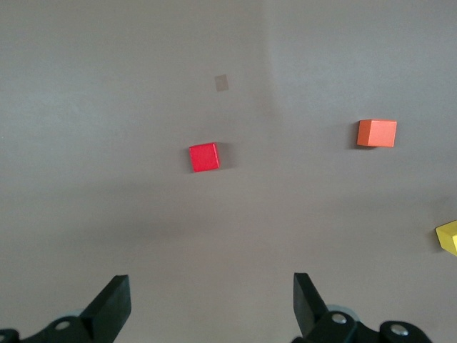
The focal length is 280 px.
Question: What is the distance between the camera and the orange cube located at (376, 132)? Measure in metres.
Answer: Approximately 0.51 metres

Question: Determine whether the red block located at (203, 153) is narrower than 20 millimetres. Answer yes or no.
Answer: No

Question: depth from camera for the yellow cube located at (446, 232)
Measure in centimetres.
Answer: Approximately 56 centimetres

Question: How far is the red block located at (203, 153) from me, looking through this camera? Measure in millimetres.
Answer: Approximately 523 millimetres

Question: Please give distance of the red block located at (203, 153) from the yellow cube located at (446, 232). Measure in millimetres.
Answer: Approximately 517 millimetres

